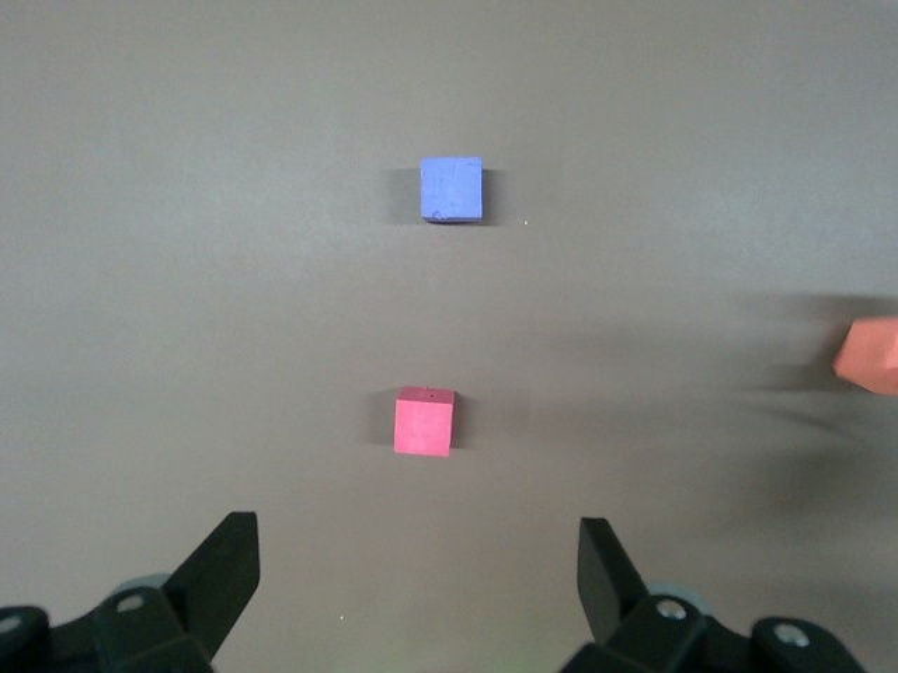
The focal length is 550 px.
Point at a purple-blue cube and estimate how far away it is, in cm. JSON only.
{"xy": [451, 178], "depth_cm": 54.2}
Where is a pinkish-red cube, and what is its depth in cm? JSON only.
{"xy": [423, 407], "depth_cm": 57.5}
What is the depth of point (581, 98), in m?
0.580
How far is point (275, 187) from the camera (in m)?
0.604
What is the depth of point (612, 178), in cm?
59.1
